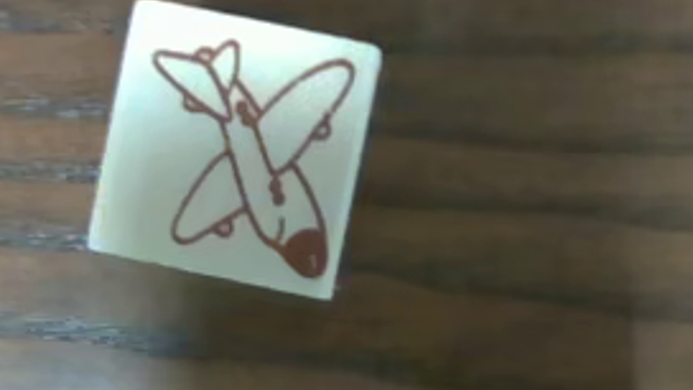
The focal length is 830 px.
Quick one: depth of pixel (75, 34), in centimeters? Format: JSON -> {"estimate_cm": 12.4}
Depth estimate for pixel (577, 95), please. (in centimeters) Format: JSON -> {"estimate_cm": 12.9}
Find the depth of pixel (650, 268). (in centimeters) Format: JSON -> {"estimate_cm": 12.8}
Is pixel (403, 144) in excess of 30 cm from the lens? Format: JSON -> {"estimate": false}
